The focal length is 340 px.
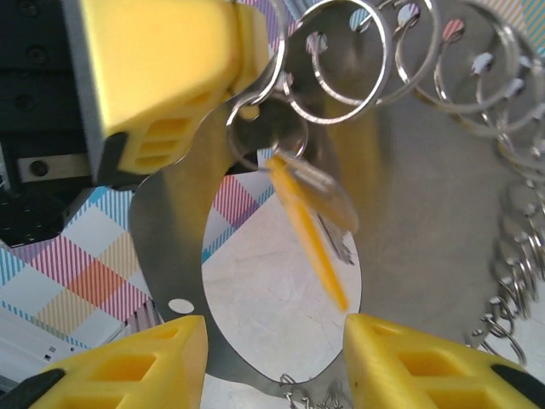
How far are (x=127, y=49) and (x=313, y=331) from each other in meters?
0.452

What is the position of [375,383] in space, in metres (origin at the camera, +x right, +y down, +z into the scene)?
(0.021, 0.035, 0.066)

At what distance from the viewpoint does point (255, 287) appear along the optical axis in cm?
60.1

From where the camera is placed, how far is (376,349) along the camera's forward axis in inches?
2.74

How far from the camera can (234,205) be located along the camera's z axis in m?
0.833

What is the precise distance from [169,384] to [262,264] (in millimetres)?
574

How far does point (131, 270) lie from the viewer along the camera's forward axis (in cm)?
76.4

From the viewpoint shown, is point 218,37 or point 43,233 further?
point 43,233

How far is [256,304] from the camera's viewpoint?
22.36 inches

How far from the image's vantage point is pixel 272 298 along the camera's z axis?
555mm

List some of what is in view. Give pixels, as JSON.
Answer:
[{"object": "dangling key", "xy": [310, 229]}, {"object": "keyring", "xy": [291, 192]}]

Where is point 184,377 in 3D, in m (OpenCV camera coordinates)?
(-0.018, 0.038, 0.073)

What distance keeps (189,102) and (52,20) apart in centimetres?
8.0

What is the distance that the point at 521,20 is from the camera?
46.3 cm

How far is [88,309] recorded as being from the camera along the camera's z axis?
2.446ft

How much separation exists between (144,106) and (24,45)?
0.072m

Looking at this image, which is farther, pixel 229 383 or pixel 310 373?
pixel 229 383

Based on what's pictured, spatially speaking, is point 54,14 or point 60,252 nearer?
point 54,14
